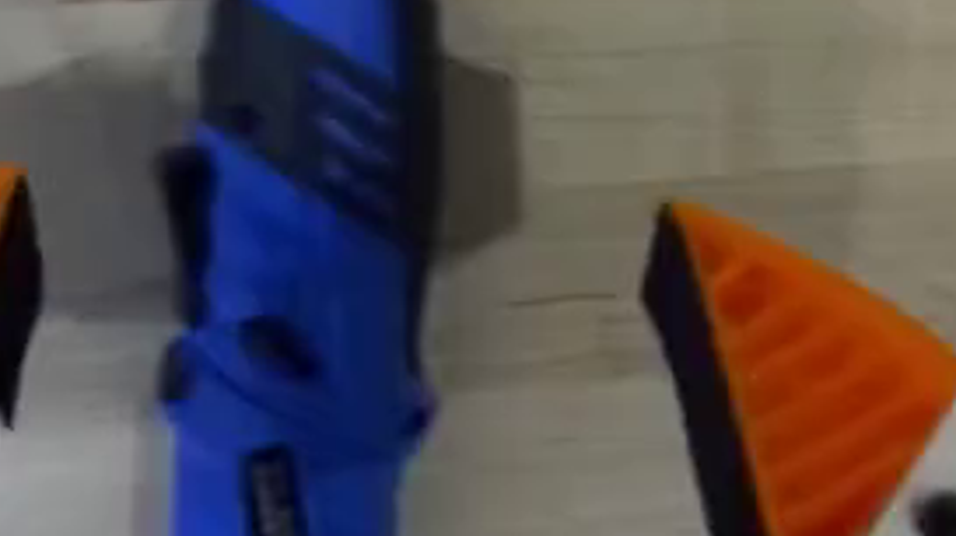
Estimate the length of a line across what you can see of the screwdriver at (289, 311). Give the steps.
Actual size ≈ 4.9 cm
Edges: (177, 307), (422, 317)
Size in pixels = √((422 - 177)² + (317 - 307)²) = 245 px
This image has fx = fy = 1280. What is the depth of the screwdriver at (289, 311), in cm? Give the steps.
Distance from the camera = focal length × actual size / size in pixels = 1280 × 4.9 / 245 = 25.6 cm
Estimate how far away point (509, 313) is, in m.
0.290
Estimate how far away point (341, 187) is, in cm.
24.3
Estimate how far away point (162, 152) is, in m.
0.275
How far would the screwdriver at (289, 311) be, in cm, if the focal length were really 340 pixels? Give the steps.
Distance from the camera = focal length × actual size / size in pixels = 340 × 4.9 / 245 = 6.8 cm
